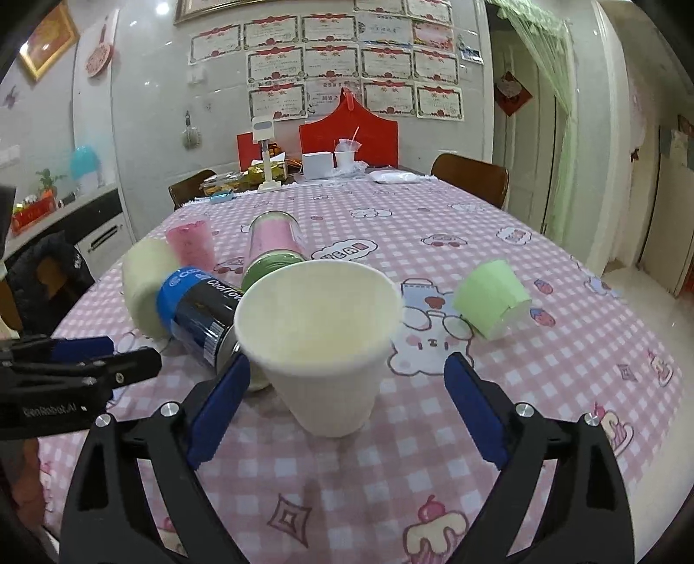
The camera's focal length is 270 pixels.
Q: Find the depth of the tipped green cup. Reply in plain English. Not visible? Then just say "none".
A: Seen from the camera, the tipped green cup lies at a depth of 18.1 cm.
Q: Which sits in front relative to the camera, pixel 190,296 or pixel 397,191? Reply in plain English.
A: Of pixel 190,296 and pixel 397,191, the one in front from the camera's view is pixel 190,296.
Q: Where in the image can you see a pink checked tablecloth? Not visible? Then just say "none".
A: 433,434
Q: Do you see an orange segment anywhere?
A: no
